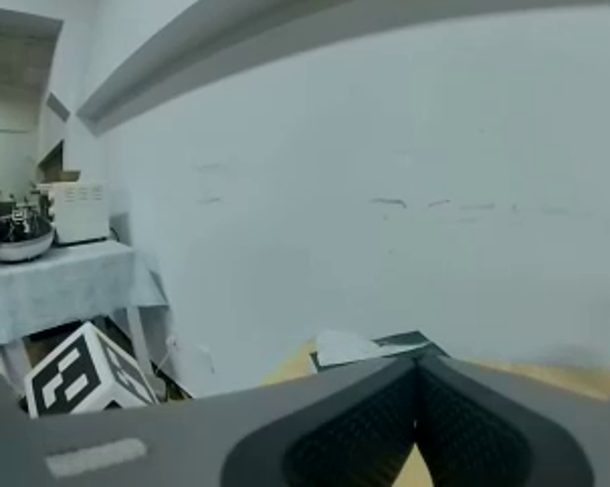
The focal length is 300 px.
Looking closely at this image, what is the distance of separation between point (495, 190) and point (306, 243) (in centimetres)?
44.0

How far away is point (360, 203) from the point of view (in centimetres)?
60.6

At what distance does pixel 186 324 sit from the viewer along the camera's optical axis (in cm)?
128.0

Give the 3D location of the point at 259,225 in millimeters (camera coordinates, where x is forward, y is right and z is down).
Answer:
(834, -120, -47)

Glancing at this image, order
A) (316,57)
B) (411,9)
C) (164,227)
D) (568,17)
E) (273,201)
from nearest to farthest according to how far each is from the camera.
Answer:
(568,17), (411,9), (316,57), (273,201), (164,227)

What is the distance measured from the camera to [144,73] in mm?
1201

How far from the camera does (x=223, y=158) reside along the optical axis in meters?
0.907

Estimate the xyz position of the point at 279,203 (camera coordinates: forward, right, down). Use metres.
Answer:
(0.768, -0.063, -0.097)

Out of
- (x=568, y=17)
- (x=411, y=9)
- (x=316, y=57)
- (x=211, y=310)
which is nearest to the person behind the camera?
(x=568, y=17)

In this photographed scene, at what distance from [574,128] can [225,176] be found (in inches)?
34.11

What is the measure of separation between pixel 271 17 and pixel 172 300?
111.2 centimetres

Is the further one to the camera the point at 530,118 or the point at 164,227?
the point at 164,227

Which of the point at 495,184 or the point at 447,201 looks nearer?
the point at 495,184

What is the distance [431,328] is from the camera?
0.547m

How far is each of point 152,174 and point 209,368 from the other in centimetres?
79.6

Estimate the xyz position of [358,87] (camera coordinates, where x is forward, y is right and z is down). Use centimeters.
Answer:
(56.2, 9.2, -31.1)

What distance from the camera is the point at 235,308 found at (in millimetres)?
994

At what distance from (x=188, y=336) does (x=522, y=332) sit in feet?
4.026

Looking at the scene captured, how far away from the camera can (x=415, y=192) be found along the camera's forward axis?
1.702ft

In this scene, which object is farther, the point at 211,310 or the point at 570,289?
the point at 211,310

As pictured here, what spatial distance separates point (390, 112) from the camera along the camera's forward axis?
1.713ft

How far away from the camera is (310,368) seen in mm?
498

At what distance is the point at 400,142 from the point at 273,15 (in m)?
0.518
